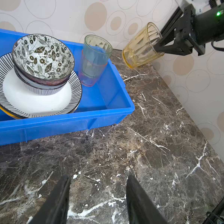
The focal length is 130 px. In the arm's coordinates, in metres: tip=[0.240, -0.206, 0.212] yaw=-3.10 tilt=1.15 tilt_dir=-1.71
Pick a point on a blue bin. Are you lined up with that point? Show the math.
Blue bin: at (16, 133)
Where the gripper would land if it went straight down: (56, 203)
Error right in the image ≈ -0.096 m
Error up in the image ≈ 0.096 m
Image right, in the arm's axes = (cos(yaw), sin(yaw)) = (cos(-3.10), sin(-3.10)) = (-0.999, -0.042)
Image up, in the arm's axes = (-sin(yaw), cos(yaw)) = (0.042, -0.999)
Move = error right × image right + error up × image up = -0.096 × (-0.999, -0.042) + 0.096 × (0.042, -0.999) = (0.100, -0.092) m
Target = tip + move = (0.240, -0.206) + (0.100, -0.092) = (0.340, -0.298) m
Length of the move = √(0.100² + (-0.092)²) = 0.136 m
Lined up (within 0.02 m)? 0.136 ≥ 0.02, so no
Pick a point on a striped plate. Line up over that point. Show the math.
Striped plate: at (35, 101)
Where the gripper would land if it went straight down: (56, 203)
Error right in the image ≈ -0.088 m
Error up in the image ≈ 0.188 m
Image right, in the arm's axes = (cos(yaw), sin(yaw)) = (cos(-3.10), sin(-3.10)) = (-0.999, -0.042)
Image up, in the arm's axes = (-sin(yaw), cos(yaw)) = (0.042, -0.999)
Move = error right × image right + error up × image up = -0.088 × (-0.999, -0.042) + 0.188 × (0.042, -0.999) = (0.096, -0.184) m
Target = tip + move = (0.240, -0.206) + (0.096, -0.184) = (0.336, -0.390) m
Length of the move = √(0.096² + (-0.184)²) = 0.208 m
Lined up already (within 0.02 m)? 0.208 ≥ 0.02, so no
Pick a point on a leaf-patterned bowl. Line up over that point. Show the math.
Leaf-patterned bowl: at (43, 55)
Where the gripper would land if it went straight down: (56, 203)
Error right in the image ≈ -0.094 m
Error up in the image ≈ 0.268 m
Image right, in the arm's axes = (cos(yaw), sin(yaw)) = (cos(-3.10), sin(-3.10)) = (-0.999, -0.042)
Image up, in the arm's axes = (-sin(yaw), cos(yaw)) = (0.042, -0.999)
Move = error right × image right + error up × image up = -0.094 × (-0.999, -0.042) + 0.268 × (0.042, -0.999) = (0.105, -0.264) m
Target = tip + move = (0.240, -0.206) + (0.105, -0.264) = (0.345, -0.470) m
Length of the move = √(0.105² + (-0.264)²) = 0.284 m
Lined up already (within 0.02 m)? 0.284 ≥ 0.02, so no
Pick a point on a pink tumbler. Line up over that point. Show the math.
Pink tumbler: at (90, 77)
Where the gripper would land if it went straight down: (56, 203)
Error right in the image ≈ 0.040 m
Error up in the image ≈ 0.305 m
Image right, in the arm's axes = (cos(yaw), sin(yaw)) = (cos(-3.10), sin(-3.10)) = (-0.999, -0.042)
Image up, in the arm's axes = (-sin(yaw), cos(yaw)) = (0.042, -0.999)
Move = error right × image right + error up × image up = 0.040 × (-0.999, -0.042) + 0.305 × (0.042, -0.999) = (-0.027, -0.306) m
Target = tip + move = (0.240, -0.206) + (-0.027, -0.306) = (0.213, -0.512) m
Length of the move = √((-0.027)² + (-0.306)²) = 0.307 m
Lined up already (within 0.02 m)? 0.307 ≥ 0.02, so no
